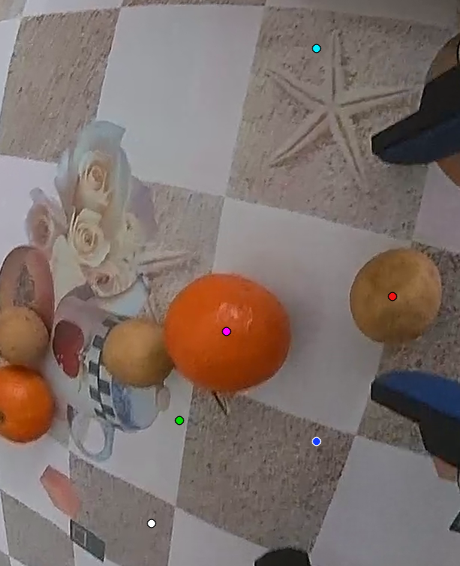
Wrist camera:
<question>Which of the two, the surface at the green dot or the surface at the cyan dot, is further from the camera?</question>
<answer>surface at the green dot</answer>
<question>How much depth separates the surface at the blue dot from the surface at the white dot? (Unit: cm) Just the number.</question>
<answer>4.3</answer>
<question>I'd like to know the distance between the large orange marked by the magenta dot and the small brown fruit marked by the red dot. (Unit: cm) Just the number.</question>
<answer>4.5</answer>
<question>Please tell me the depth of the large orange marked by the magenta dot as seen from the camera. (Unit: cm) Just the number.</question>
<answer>12.3</answer>
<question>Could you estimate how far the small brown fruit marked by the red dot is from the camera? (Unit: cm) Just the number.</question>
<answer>11.0</answer>
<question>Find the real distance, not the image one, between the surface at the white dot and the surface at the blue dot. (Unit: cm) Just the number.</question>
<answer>9.9</answer>
